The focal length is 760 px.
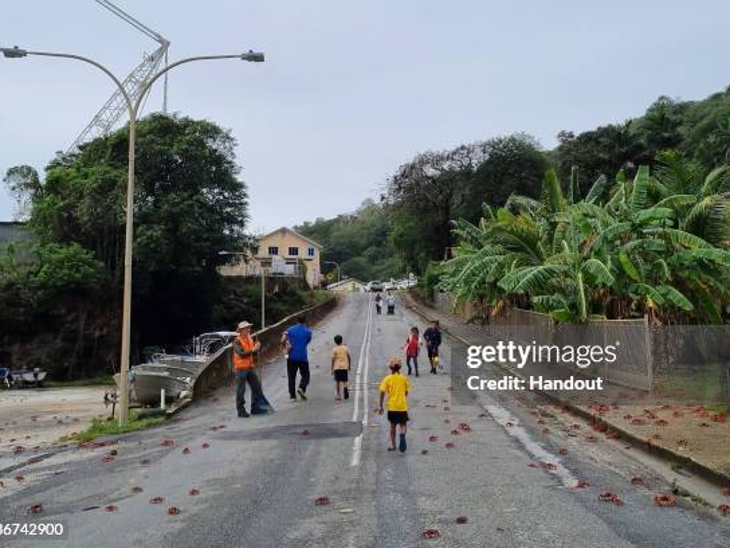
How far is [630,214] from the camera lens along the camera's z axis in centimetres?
2205

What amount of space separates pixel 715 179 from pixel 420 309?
42.0 metres

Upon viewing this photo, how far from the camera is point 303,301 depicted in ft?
240

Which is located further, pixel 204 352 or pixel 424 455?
pixel 204 352

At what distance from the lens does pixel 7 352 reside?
4768cm

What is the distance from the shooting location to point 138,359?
172 feet

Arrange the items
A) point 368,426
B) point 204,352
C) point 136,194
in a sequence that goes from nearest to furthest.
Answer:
point 368,426 → point 204,352 → point 136,194

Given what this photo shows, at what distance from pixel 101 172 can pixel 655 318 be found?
124 ft

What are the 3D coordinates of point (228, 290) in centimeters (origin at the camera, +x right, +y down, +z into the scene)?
(-1179, 145, 6564)

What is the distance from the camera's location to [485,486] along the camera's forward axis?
29.6ft

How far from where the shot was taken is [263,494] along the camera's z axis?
885 cm

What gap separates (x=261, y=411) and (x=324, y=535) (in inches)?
374

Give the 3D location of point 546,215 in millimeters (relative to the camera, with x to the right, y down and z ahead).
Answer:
(6439, -2066, 26650)

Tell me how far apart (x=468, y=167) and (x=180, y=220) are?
957 inches

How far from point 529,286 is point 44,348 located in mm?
36564

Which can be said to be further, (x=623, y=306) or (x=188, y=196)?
(x=188, y=196)

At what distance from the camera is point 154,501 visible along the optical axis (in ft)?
28.8

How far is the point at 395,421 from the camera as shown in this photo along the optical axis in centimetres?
1143

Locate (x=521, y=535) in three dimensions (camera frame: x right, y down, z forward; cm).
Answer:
(146, 243, 701)

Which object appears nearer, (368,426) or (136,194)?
(368,426)

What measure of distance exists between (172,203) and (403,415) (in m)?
39.5

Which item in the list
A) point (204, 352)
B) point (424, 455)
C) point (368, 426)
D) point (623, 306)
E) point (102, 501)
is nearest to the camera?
point (102, 501)

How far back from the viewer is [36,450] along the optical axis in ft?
49.3
